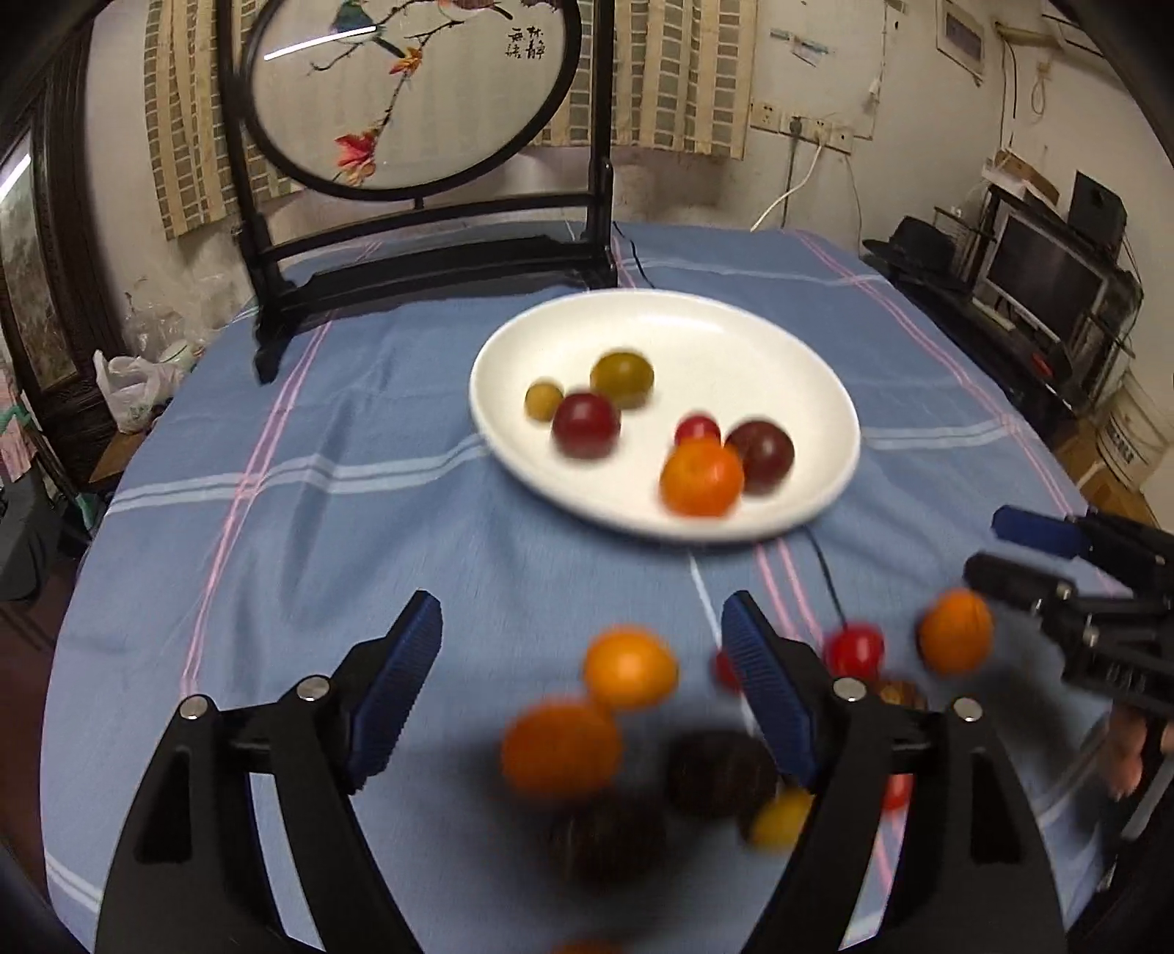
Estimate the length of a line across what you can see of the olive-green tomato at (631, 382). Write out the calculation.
True span ≈ 4.0 cm
Endpoints: (598, 358), (649, 395)
Span in pixels = √((649 − 598)² + (395 − 358)²) = 63 px
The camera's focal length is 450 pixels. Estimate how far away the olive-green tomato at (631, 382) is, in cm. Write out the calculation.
Depth = focal length × true span ÷ span in pixels = 450 × 4.0 ÷ 63 = 28.6 cm
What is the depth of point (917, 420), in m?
0.310
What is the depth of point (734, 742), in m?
0.144
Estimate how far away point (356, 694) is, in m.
0.070
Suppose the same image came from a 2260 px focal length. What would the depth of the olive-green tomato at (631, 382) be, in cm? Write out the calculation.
Depth = focal length × true span ÷ span in pixels = 2260 × 4.0 ÷ 63 = 143.5 cm
